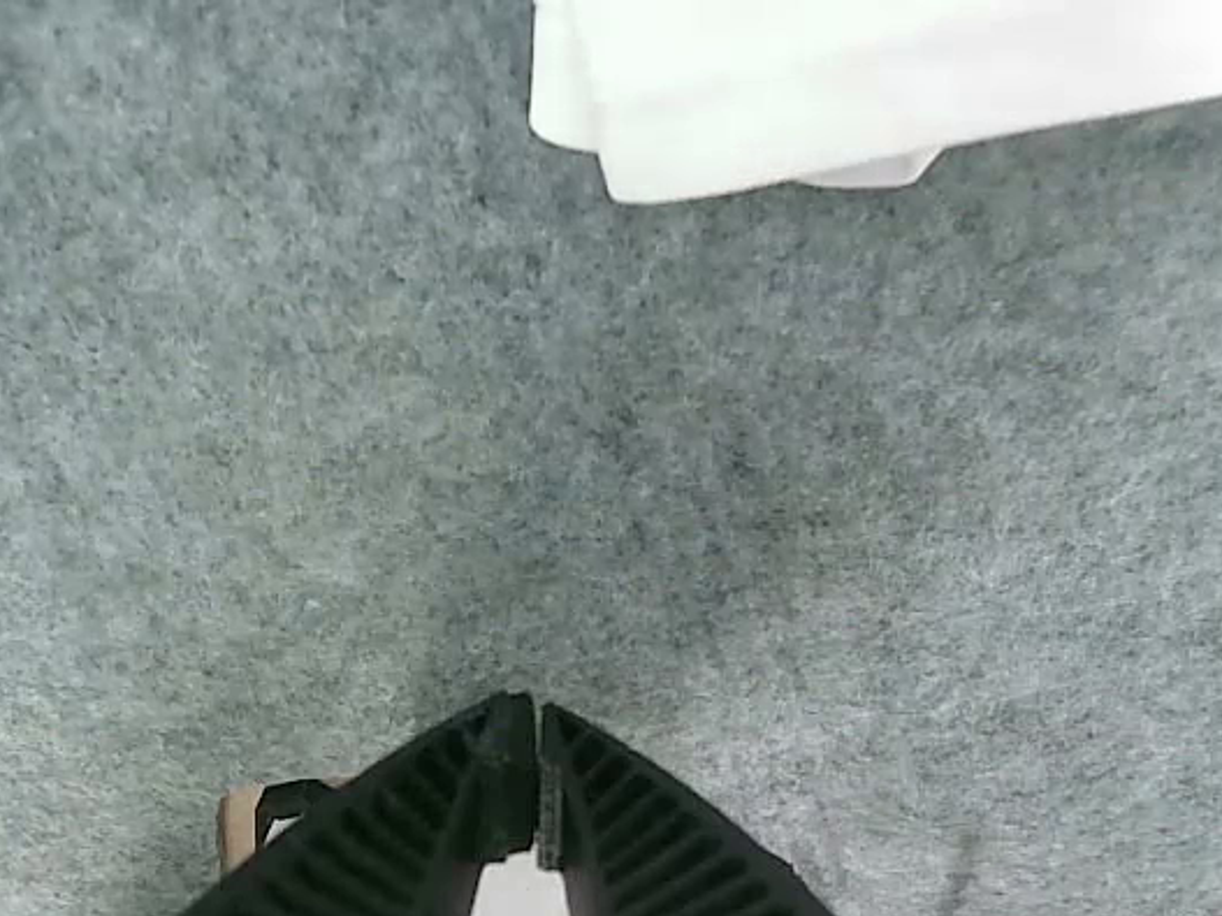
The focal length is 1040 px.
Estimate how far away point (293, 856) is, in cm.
9.8
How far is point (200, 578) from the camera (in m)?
0.209
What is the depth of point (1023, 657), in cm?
20.5
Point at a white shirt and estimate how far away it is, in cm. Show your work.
Position in the image: (884, 80)
Endpoints: (529, 102), (1183, 102)
Apparent size = 1183 - 529 = 654 px
Physical size: about 8.4 cm
Distance = focal length * physical size / apparent size = 1040 * 8.4 / 654 = 13.4 cm
